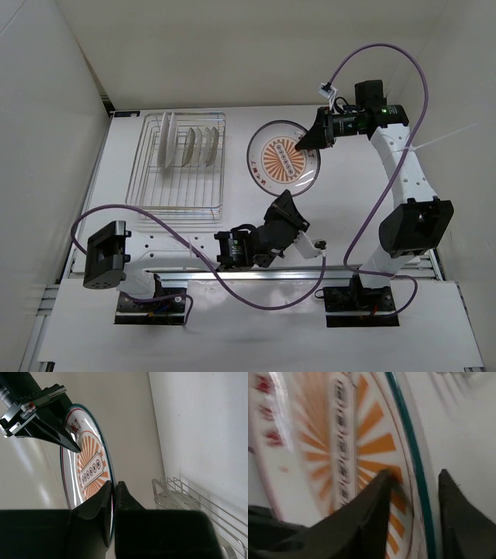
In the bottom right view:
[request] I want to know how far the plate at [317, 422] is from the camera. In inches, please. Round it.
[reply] 8 inches, roughly.
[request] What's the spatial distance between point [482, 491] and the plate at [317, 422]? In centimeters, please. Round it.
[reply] Straight line: 31 centimeters.
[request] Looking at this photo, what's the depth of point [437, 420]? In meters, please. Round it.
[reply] Roughly 0.52 meters from the viewpoint.
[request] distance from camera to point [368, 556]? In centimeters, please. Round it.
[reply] About 9 centimeters.
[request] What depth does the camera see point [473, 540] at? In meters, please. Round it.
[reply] It's roughly 0.08 meters from the lens.
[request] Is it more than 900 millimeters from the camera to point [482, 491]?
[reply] no
